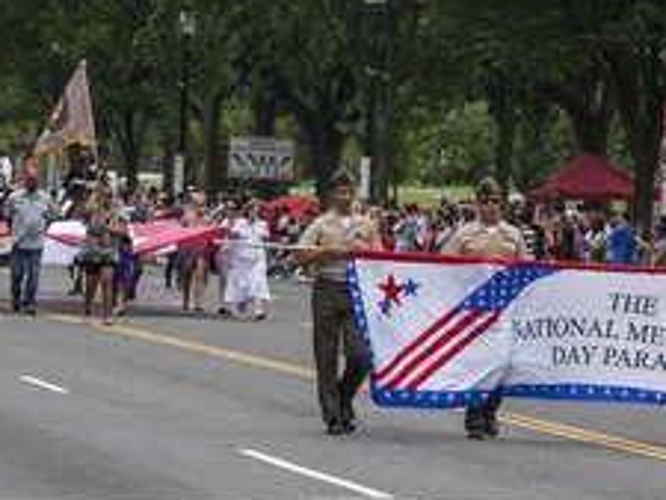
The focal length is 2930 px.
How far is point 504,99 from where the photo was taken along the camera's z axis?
248 ft

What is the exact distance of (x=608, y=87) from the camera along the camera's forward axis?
215 ft

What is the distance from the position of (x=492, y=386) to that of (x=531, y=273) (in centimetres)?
94

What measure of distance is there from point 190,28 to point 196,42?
11069 millimetres

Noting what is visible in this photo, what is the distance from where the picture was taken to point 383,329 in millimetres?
21563

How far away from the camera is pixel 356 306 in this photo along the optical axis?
2148 cm

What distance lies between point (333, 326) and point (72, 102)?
931 inches

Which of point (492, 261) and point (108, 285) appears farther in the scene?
point (108, 285)

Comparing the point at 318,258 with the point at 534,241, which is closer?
the point at 318,258

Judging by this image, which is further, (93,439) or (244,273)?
(244,273)

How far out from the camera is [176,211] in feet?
156

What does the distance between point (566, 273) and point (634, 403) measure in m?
2.11

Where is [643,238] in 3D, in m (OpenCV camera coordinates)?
(5.37, -0.21, 50.48)

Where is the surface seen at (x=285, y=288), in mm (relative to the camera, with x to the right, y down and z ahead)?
(-882, 719, 54856)

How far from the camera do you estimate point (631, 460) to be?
19.8 metres

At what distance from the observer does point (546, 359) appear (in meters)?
21.7

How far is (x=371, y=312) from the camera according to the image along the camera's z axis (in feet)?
70.8

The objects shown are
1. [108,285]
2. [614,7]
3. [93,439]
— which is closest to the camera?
[93,439]

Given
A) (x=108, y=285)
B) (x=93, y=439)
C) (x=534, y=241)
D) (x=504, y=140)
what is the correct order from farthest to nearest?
1. (x=504, y=140)
2. (x=534, y=241)
3. (x=108, y=285)
4. (x=93, y=439)

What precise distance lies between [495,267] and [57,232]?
20.6m

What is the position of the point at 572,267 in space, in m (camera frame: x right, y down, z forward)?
(1.80, 0.13, 21.90)

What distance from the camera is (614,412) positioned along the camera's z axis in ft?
80.0

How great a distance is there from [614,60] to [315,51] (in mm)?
15207
